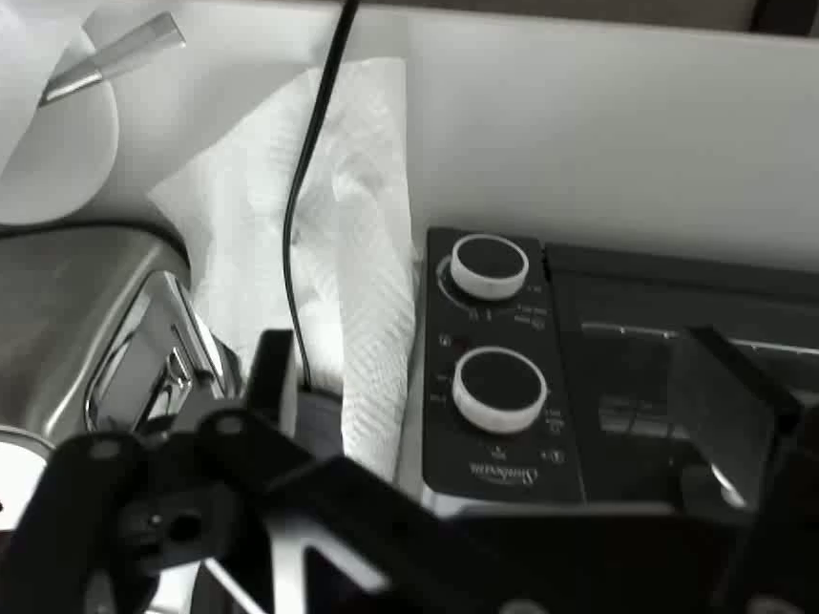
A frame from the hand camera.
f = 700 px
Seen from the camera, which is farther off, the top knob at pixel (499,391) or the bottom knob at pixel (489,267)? The bottom knob
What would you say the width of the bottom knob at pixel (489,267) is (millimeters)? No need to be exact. 42 millimeters
